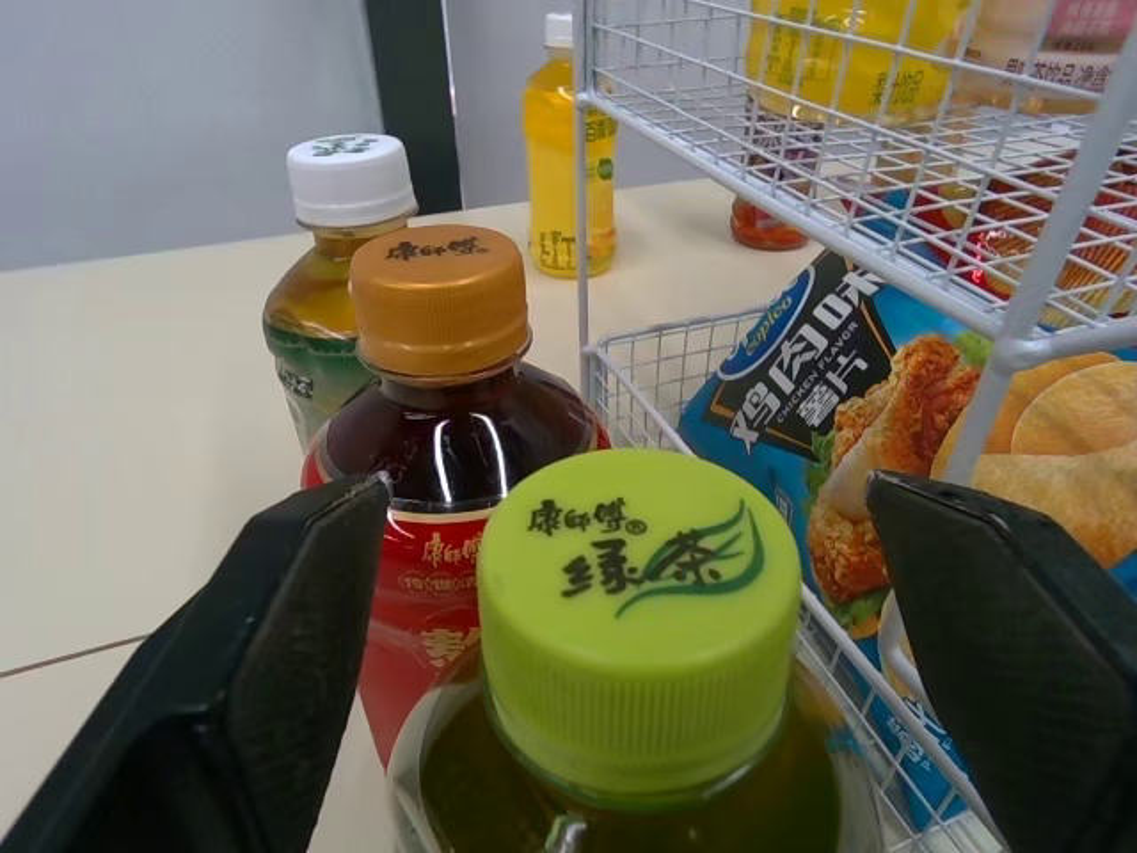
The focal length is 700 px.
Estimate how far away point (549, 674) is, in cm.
6.0
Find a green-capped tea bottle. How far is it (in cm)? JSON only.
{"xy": [633, 709], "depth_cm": 6.1}
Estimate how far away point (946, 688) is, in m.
0.081
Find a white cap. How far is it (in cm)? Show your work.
Pixel: (349, 178)
Opposite edges: (291, 190), (407, 170)
Apparent span = √((407 - 291)² + (190 - 170)²) = 118 px
True span ≈ 2.9 cm
Depth = focal length × true span / apparent span = 700 × 2.9 / 118 = 17.2 cm
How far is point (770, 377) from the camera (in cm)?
24.6
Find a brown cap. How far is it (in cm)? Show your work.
Pixel: (436, 288)
Opposite edges: (356, 310), (524, 292)
Apparent span = √((524 - 356)² + (310 - 292)²) = 169 px
True span ≈ 2.9 cm
Depth = focal length × true span / apparent span = 700 × 2.9 / 169 = 12.0 cm
